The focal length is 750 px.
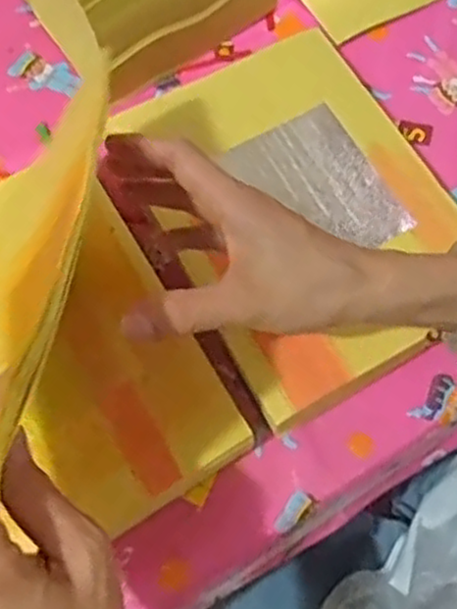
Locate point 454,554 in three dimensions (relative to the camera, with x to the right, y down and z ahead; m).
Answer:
(0.161, 0.175, 0.557)

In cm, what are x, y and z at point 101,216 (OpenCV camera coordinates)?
(-8.0, -5.6, 47.1)

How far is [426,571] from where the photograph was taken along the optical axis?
1.834ft

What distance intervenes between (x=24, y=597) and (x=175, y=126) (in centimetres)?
29.9

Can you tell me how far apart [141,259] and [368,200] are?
145 millimetres

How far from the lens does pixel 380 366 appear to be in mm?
421

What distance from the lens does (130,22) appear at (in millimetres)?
475

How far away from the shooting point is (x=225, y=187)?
35.7cm

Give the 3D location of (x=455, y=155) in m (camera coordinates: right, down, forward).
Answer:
(0.159, -0.105, 0.511)

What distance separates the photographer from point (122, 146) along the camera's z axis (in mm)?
388

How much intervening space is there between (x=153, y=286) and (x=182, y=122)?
114 mm

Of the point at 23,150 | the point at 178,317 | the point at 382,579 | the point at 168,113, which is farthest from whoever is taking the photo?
the point at 382,579

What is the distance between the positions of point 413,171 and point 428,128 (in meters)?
0.073

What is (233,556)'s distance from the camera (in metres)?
0.447

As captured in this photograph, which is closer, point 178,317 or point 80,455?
point 178,317

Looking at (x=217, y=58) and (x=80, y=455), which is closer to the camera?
(x=80, y=455)

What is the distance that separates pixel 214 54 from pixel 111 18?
0.109m

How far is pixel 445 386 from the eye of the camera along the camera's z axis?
0.462 metres

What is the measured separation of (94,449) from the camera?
438 millimetres

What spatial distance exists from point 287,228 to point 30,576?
17.5 cm

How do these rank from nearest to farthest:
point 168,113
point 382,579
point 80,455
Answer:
point 80,455
point 168,113
point 382,579

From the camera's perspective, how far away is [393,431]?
458 mm

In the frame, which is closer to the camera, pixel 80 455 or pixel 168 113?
pixel 80 455
